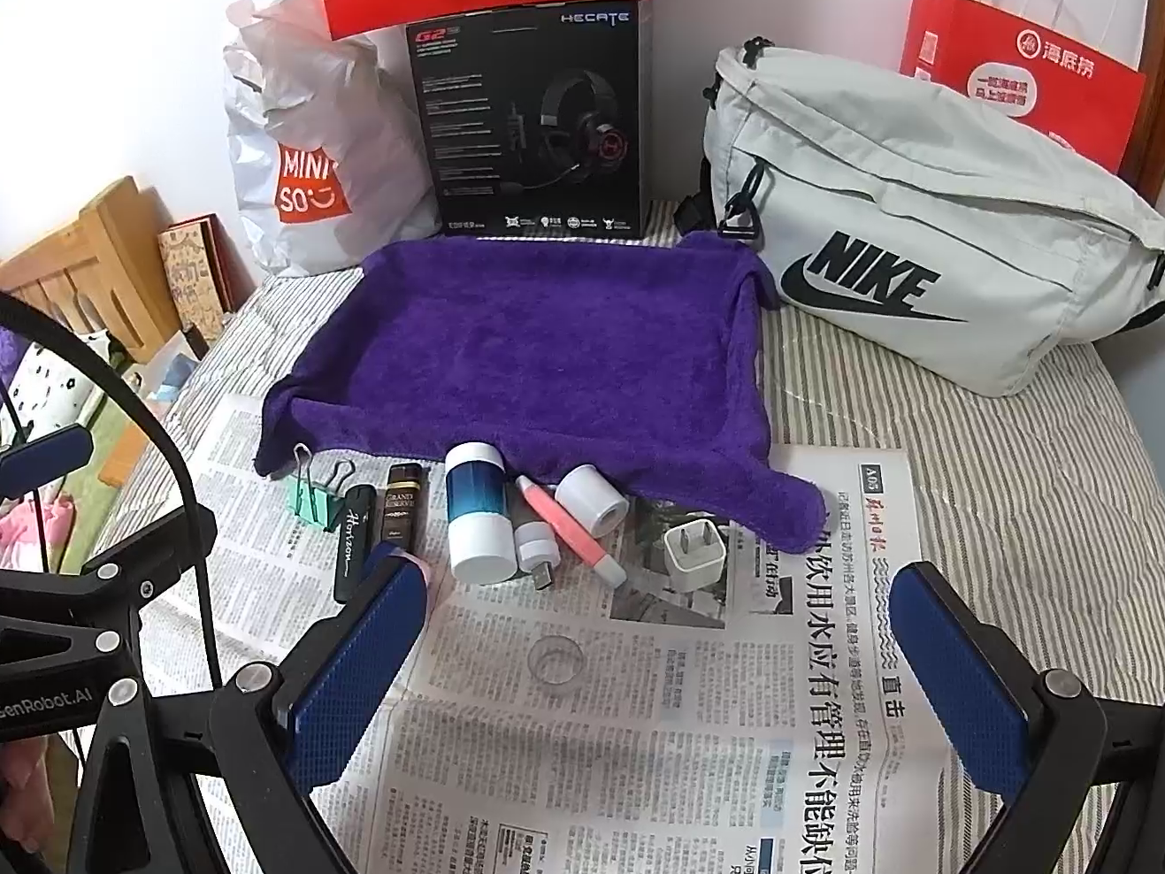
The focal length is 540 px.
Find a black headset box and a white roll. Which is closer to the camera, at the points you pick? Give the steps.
Black headset box: pixel (532, 97), depth ≈ 40.8 cm
White roll: pixel (581, 493), depth ≈ 29.0 cm
Compare the depths: 29.0 < 40.8
Closer to the camera: white roll
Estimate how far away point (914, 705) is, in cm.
22.3
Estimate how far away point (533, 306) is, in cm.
43.5
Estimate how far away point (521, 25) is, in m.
0.356
